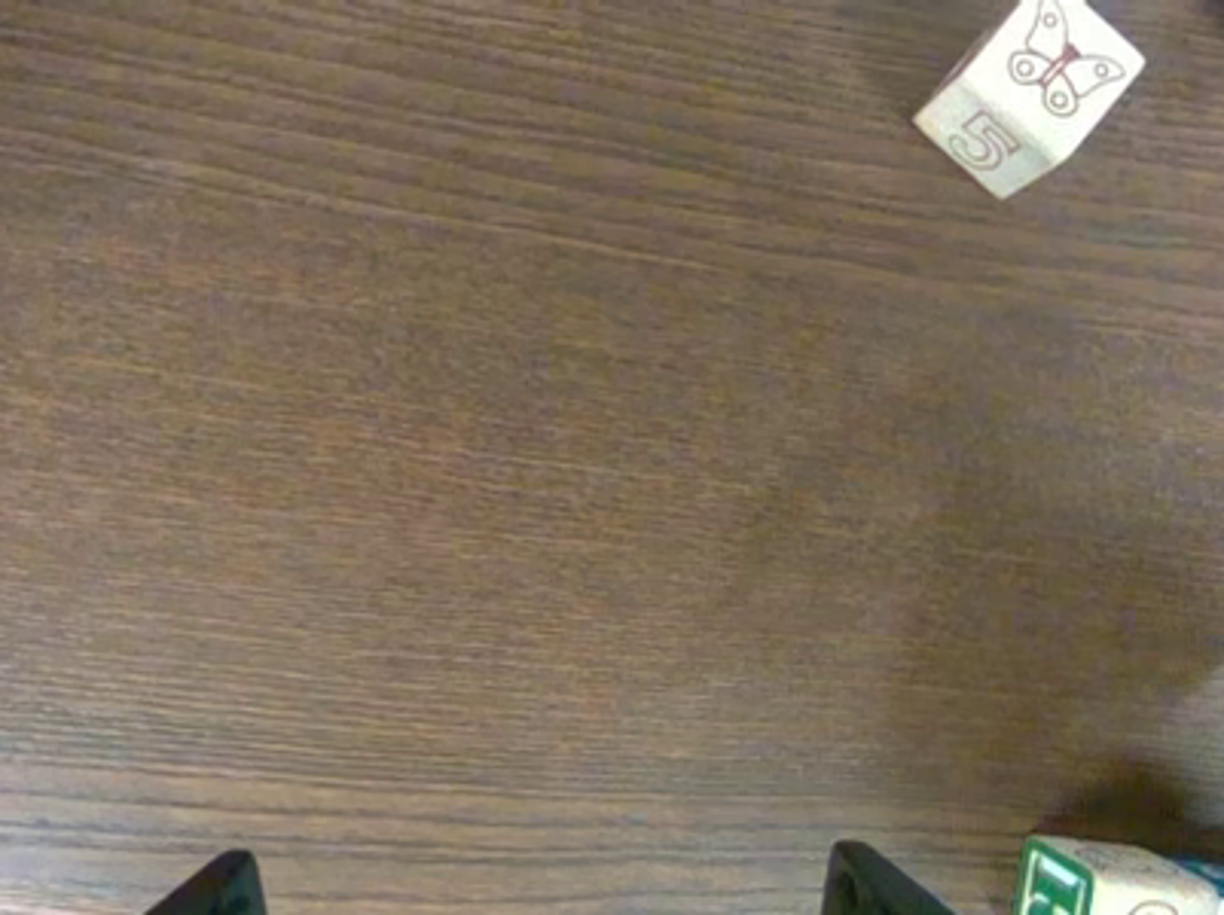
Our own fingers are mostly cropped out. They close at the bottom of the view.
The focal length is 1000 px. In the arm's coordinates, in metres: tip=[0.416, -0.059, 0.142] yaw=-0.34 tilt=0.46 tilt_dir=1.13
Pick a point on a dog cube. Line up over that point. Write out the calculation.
Dog cube: at (1048, 71)
Going straight down, the gripper lands at: (515, 689)
Error right in the picture ≈ 0.115 m
Error up in the picture ≈ 0.143 m
Picture right, in the arm's axes = (cos(yaw), sin(yaw)) = (cos(-0.34), sin(-0.34)) = (0.943, -0.333)
Picture up, in the arm's axes = (-sin(yaw), cos(yaw)) = (0.333, 0.943)
Move = error right × picture right + error up × picture up = 0.115 × (0.943, -0.333) + 0.143 × (0.333, 0.943) = (0.156, 0.097) m
New position = tip + move = (0.416, -0.059) + (0.156, 0.097) = (0.572, 0.038) m
Distance to move = √(0.156² + 0.097²) = 0.184 m
Lined up to begin with (within 0.02 m)? 0.184 ≥ 0.02, so no
